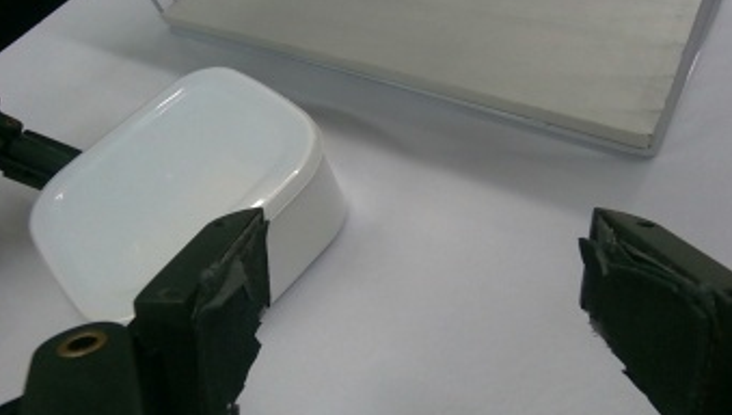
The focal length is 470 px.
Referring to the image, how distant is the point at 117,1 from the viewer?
1.554 feet

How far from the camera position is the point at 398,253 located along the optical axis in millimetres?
238

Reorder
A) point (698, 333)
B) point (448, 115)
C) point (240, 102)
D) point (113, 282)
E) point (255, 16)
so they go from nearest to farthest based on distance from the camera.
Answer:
point (698, 333) < point (113, 282) < point (240, 102) < point (448, 115) < point (255, 16)

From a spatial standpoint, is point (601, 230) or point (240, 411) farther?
point (240, 411)

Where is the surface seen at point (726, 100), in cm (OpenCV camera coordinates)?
(18.7, -5.5, 23.4)

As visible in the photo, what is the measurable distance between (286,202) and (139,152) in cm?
8.7

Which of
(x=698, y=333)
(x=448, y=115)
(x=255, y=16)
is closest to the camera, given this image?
(x=698, y=333)

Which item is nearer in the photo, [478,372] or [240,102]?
[478,372]

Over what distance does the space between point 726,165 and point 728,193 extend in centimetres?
1.6

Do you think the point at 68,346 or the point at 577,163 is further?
the point at 577,163

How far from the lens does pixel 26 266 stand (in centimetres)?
30.2

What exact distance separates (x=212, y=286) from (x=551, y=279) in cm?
17.4

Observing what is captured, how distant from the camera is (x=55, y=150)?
0.27 metres

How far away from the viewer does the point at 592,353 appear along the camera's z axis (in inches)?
7.42

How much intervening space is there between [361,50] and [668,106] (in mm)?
183

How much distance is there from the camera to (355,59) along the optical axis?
1.008ft

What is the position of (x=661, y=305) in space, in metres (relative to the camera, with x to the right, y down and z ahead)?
(0.047, 0.016, 0.073)

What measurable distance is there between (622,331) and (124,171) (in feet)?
0.72

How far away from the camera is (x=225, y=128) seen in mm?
226

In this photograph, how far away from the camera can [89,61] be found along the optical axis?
0.42m

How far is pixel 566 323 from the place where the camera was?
0.20 metres

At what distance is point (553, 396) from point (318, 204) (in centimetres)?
12.9

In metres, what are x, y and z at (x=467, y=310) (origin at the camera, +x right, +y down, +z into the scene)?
(0.047, 0.047, 0.213)
